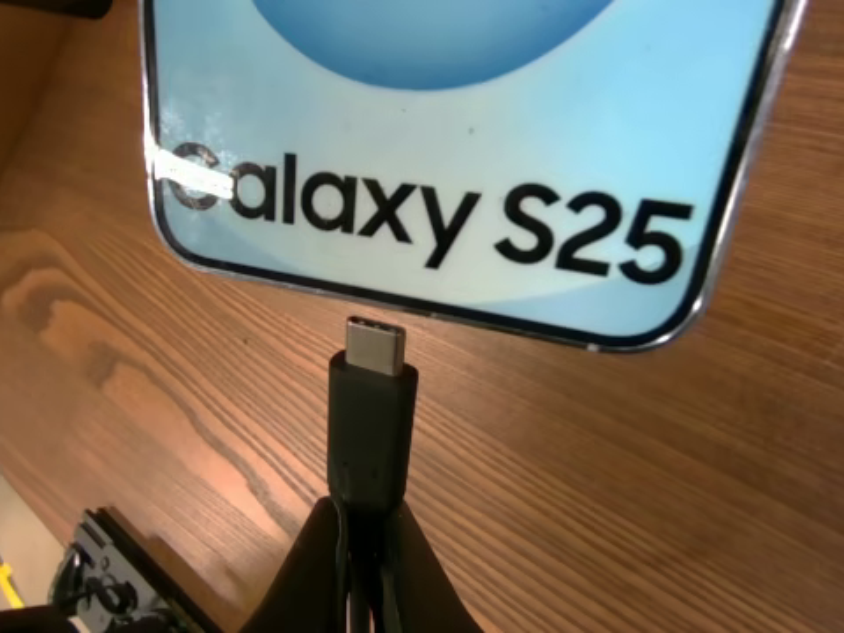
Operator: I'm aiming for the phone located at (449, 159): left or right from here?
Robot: Right, as far as I can tell.
